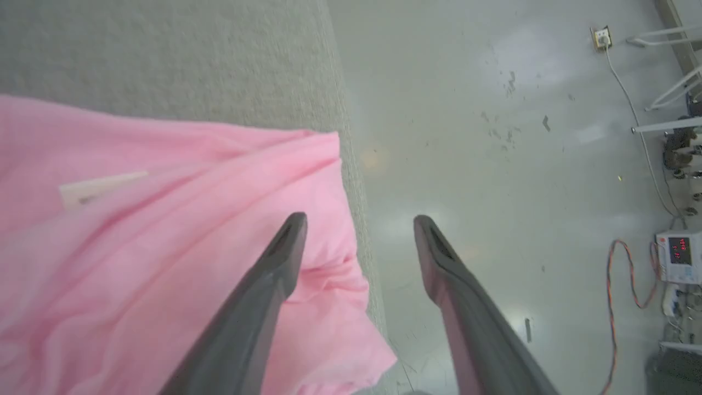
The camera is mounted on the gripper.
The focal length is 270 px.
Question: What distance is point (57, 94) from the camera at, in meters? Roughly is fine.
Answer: That's 0.12 meters.

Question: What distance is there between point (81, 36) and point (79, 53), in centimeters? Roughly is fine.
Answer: The distance is about 1 centimeter.

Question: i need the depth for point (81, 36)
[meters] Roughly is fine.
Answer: Looks like 0.13 meters.

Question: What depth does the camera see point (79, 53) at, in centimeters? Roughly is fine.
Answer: I'd say 12 centimeters.

